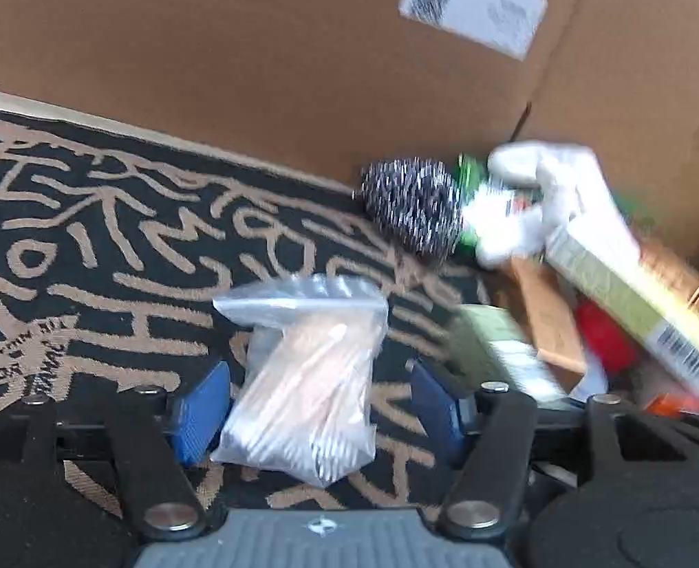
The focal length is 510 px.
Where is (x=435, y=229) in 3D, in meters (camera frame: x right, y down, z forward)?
(0.045, -0.028, 0.264)

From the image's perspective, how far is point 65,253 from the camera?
0.184 m

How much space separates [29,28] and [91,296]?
0.188 metres

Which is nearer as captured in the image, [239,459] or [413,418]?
[239,459]

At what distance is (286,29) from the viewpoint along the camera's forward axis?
0.821 ft

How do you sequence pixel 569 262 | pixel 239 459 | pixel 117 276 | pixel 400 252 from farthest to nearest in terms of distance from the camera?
pixel 400 252 → pixel 569 262 → pixel 117 276 → pixel 239 459

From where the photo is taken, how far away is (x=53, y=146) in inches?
9.07

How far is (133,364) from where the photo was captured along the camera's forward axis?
0.163 metres

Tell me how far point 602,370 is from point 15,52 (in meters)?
0.385

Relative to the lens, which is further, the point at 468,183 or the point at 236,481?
the point at 468,183

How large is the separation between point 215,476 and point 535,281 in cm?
18.4

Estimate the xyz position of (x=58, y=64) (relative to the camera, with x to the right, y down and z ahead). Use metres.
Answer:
(-0.174, -0.129, 0.249)

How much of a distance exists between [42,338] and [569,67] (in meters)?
0.305

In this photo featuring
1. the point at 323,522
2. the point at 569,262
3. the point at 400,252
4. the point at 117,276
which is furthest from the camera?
the point at 400,252

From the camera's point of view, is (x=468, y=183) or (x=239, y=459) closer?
(x=239, y=459)

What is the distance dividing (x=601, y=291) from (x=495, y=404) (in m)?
0.167

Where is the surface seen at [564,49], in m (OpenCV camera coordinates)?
(0.130, -0.136, 0.261)

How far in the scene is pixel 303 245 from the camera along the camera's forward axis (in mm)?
247

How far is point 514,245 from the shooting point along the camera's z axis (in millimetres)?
271

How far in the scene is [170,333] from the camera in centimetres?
17.9

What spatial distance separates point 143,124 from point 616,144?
0.308m

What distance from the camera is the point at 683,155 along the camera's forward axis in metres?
0.312

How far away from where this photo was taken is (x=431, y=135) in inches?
11.69
